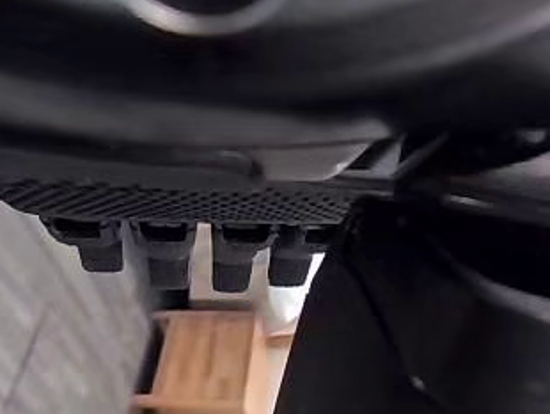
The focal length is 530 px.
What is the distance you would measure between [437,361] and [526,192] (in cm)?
1.9

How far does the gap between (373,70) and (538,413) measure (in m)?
0.033

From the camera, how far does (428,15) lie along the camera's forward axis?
5.0 cm

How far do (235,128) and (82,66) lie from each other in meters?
0.016

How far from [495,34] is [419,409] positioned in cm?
3.3

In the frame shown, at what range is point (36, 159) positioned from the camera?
0.199 feet

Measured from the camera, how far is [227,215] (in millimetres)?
84

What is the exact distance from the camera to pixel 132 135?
0.057 meters

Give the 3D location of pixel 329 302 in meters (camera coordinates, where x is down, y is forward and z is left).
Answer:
(0.011, 0.063, -0.006)

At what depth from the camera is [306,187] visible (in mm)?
70

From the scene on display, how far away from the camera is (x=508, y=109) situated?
5.6 cm

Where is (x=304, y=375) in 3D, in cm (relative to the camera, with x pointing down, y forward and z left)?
(2.1, 6.3, -0.4)

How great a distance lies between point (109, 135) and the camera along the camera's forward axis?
0.186 ft

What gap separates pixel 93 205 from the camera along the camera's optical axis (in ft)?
0.269

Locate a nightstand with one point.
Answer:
(203, 377)
